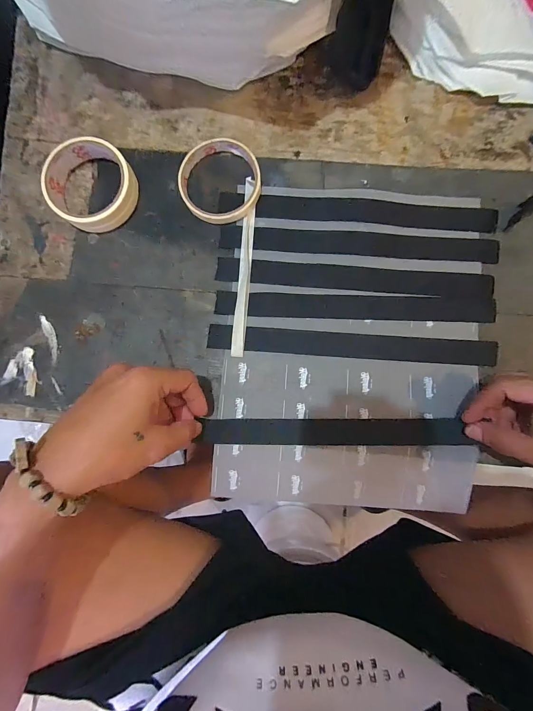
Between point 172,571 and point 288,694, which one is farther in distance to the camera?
point 172,571

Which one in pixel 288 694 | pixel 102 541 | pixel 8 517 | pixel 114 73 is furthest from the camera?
pixel 114 73

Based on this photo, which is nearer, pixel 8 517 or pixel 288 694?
pixel 8 517

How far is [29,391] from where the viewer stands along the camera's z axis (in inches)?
12.86

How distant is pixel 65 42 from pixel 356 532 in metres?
0.88

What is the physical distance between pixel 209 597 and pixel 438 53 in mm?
654

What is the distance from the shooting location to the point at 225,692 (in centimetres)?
22.9

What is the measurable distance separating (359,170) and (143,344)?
297mm

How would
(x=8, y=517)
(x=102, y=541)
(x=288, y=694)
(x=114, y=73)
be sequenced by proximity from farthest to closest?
(x=114, y=73) > (x=102, y=541) > (x=288, y=694) > (x=8, y=517)

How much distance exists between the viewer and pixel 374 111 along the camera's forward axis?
33.9 cm

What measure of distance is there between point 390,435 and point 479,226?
24.0 cm

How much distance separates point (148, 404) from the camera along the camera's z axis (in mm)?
233

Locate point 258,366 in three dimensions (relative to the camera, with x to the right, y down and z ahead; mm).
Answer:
(-9, 11, 322)

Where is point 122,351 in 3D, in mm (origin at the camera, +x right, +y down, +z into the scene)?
(-152, -4, 328)

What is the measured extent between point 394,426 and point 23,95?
53.3 centimetres

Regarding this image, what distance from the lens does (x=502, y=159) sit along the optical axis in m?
0.33

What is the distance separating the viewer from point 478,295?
1.046ft

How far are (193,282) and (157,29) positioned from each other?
0.23 meters

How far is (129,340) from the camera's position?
0.33 meters

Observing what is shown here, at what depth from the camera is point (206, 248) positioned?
0.34 meters

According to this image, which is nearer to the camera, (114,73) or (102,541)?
(102,541)

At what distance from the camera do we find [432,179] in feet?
1.09

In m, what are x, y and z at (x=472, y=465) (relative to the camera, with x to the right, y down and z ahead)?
(0.199, 0.106, 0.301)
